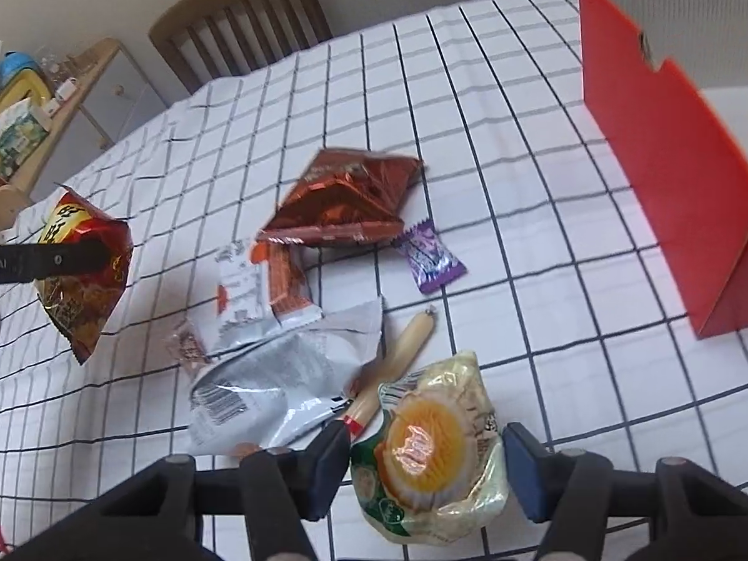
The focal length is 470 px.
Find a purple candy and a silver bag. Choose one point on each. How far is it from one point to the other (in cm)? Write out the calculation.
Purple candy: pixel (432, 260), depth ≈ 26.8 cm
Silver bag: pixel (288, 379), depth ≈ 24.2 cm
Offset across the image ≈ 10.2 cm
Depth offset = 26.8 - 24.2 = 2.6 cm
Straight-line distance = √(offset across the image² + depth offset²) = √(10.2² + 2.6²) = 10.5 cm
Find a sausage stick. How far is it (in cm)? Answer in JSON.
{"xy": [391, 363], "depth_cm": 24.4}
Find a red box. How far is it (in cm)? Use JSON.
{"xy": [688, 148], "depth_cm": 17.0}
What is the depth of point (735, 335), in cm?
20.8
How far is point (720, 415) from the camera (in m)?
0.193
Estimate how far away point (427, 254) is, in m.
0.269
